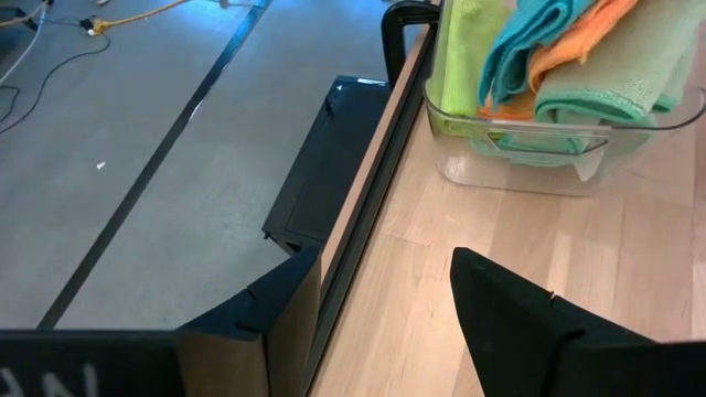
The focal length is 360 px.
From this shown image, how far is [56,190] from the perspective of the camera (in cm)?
165.4

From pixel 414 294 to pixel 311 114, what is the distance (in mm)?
1388

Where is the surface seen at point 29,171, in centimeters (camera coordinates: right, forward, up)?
(-161.4, 174.5, 15.3)

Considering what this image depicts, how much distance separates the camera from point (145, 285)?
1.35 m

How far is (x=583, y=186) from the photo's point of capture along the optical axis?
30.6cm

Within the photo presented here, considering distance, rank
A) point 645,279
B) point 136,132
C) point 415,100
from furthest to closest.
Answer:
point 136,132 > point 415,100 > point 645,279

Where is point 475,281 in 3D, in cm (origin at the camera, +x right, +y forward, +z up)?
(2.9, 8.6, -1.9)

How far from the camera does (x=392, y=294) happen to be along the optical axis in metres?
0.30

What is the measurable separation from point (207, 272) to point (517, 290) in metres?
1.40

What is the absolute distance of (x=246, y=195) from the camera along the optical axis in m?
1.45

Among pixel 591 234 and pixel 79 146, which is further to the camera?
pixel 79 146

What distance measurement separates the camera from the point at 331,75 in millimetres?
1665

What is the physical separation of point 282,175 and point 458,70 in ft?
3.91

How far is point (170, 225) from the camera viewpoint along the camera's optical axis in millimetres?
1449

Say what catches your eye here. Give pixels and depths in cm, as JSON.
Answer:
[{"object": "bin", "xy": [519, 154], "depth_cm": 29.6}]

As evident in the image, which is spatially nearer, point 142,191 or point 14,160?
point 142,191

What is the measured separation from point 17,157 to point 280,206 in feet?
6.22

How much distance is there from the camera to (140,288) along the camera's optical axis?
1.35 m
